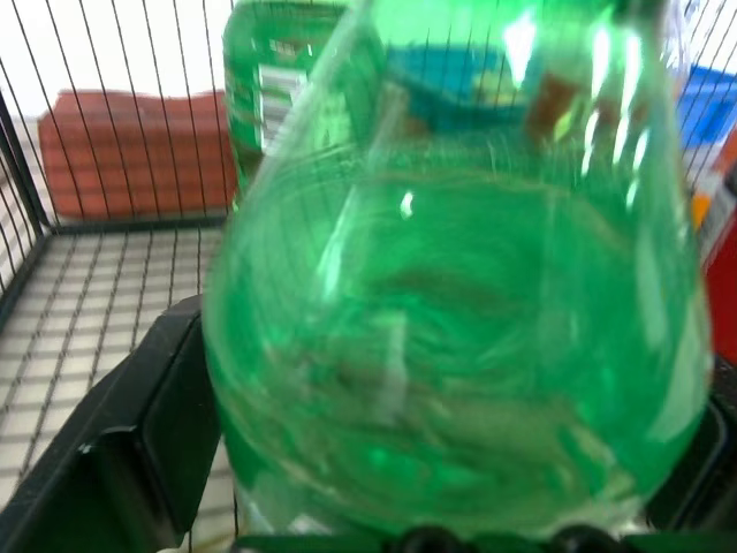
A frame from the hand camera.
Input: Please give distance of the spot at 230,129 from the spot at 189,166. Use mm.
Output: 75 millimetres
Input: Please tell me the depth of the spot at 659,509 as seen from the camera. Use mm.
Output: 71 millimetres
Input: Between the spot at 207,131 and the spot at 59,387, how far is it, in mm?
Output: 136 millimetres
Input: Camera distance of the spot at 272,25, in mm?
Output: 148 millimetres
